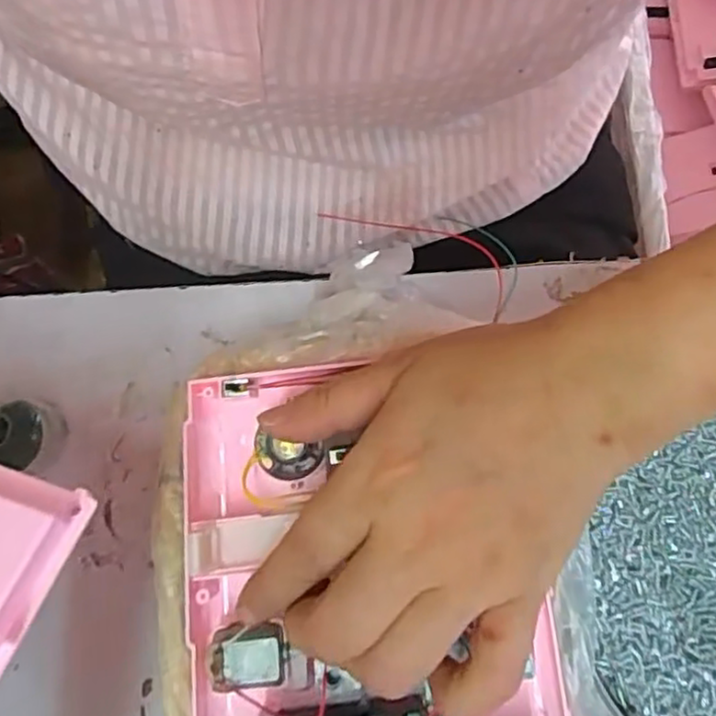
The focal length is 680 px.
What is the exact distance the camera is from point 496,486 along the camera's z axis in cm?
22.0

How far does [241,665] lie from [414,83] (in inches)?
8.57

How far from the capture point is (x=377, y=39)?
21.3 centimetres

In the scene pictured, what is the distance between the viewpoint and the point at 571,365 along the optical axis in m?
0.22

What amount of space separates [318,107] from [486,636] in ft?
0.66

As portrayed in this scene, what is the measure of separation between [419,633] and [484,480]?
0.05 m

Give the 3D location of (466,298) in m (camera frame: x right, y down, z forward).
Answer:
(0.050, -0.029, 0.304)

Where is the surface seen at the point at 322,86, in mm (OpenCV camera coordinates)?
(-13, -100, 236)

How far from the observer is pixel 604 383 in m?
0.22

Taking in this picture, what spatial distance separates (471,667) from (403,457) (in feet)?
0.22

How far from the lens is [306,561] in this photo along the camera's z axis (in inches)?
9.47

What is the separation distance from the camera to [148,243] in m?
0.36

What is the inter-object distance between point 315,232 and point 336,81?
12.9 centimetres

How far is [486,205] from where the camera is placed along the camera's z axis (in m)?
0.37

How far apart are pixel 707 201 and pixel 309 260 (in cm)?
54.4

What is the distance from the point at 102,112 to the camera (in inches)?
13.03

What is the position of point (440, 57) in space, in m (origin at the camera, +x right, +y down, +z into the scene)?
(0.029, -0.105, 0.220)

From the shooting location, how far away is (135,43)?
222 mm
